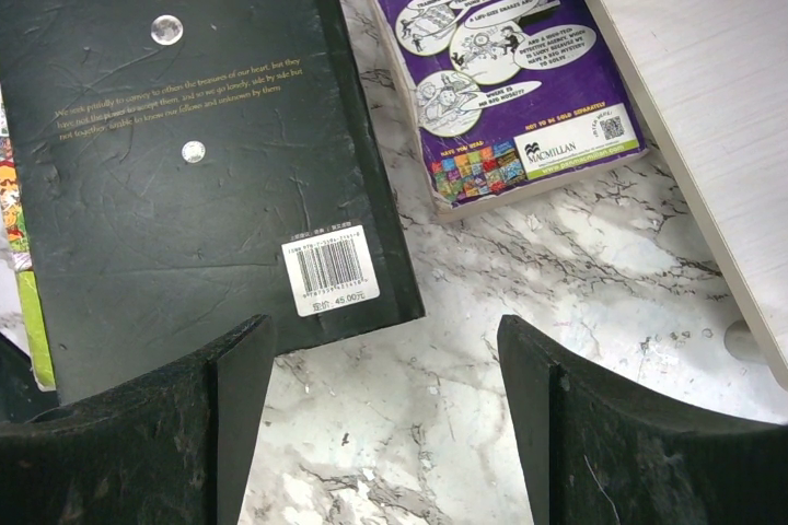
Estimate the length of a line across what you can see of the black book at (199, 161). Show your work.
True size: about 15.1 cm
Edges: (22, 202), (370, 123)
Size in pixels = sqrt((370 - 22)^2 + (202 - 123)^2) = 357 px
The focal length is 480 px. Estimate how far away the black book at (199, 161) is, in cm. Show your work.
Depth = focal length * true size / size in pixels = 480 * 15.1 / 357 = 20.3 cm
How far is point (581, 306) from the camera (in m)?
0.292
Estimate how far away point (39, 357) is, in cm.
19.7
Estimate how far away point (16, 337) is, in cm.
34.6
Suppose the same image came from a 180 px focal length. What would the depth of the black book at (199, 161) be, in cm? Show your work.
Depth = focal length * true size / size in pixels = 180 * 15.1 / 357 = 7.6 cm
